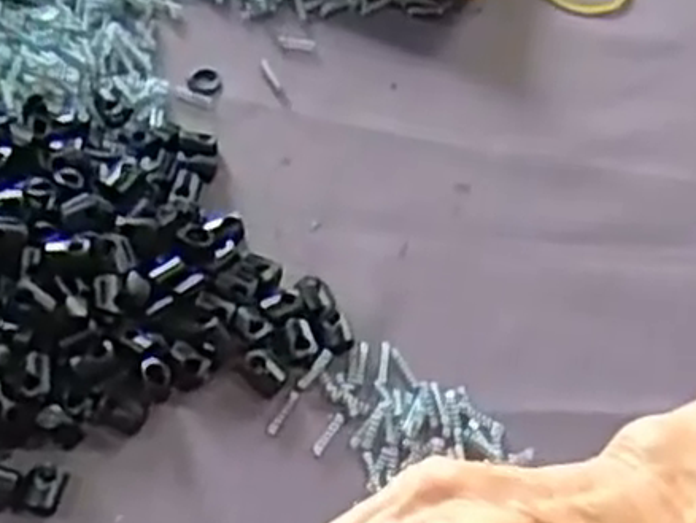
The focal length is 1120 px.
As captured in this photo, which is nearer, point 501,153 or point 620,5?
point 501,153

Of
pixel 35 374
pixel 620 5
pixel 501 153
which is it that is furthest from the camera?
pixel 620 5

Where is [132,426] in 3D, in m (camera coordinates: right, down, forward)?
(-0.070, 0.054, 0.364)

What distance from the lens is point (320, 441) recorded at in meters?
0.369

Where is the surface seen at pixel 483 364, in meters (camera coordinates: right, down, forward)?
(0.047, 0.036, 0.389)

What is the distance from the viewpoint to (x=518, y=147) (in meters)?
0.443

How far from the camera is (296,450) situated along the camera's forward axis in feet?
1.205

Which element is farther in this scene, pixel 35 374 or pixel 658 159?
pixel 658 159

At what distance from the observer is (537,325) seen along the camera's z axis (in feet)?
1.325

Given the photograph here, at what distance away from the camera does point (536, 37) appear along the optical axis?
48.1cm

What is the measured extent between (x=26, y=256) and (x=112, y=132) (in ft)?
0.233

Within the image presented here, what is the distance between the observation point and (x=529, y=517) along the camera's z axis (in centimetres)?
28.5

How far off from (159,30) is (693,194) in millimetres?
224

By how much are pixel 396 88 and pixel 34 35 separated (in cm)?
14.7

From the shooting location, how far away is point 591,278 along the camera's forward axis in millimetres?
419

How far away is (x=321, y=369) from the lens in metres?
0.379

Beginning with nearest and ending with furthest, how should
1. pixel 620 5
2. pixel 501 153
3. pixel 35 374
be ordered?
pixel 35 374
pixel 501 153
pixel 620 5

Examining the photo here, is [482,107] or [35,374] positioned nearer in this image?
[35,374]

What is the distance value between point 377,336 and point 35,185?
0.133 meters

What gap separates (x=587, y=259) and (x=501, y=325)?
4.8 centimetres

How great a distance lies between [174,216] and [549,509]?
17.6 cm

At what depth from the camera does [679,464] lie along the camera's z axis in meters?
0.320

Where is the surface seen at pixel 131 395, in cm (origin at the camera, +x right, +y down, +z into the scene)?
(-7.1, 4.4, 36.5)
